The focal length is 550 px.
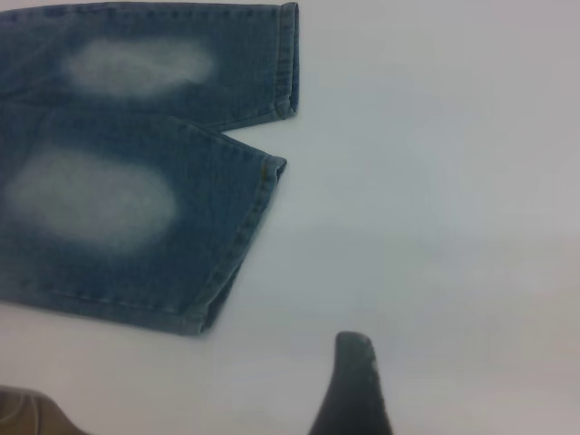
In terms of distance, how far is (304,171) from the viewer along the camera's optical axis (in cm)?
51.0

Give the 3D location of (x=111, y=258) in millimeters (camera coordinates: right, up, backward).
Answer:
(-150, -32, -480)

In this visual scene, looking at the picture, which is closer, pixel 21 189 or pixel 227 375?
pixel 227 375

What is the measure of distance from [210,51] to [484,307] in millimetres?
384

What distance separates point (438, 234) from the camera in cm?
46.1

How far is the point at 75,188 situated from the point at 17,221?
0.06 meters

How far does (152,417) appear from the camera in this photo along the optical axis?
0.40 m

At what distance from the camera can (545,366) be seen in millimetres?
396

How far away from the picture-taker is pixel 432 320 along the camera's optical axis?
42.2 cm

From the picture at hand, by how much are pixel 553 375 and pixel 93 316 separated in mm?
350

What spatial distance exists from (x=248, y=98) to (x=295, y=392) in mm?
299

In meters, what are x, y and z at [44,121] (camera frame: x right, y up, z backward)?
(-0.247, 0.104, -0.573)

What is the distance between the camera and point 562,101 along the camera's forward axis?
1.717ft

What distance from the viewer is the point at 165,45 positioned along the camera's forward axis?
607 mm

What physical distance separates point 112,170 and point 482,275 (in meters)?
0.35

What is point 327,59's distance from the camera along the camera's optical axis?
58.7 centimetres

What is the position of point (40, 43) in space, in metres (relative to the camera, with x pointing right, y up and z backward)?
(-0.277, 0.203, -0.631)

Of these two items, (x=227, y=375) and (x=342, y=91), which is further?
(x=342, y=91)

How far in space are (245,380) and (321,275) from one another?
0.10 meters

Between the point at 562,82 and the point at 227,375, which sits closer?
the point at 227,375

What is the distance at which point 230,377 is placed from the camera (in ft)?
1.36
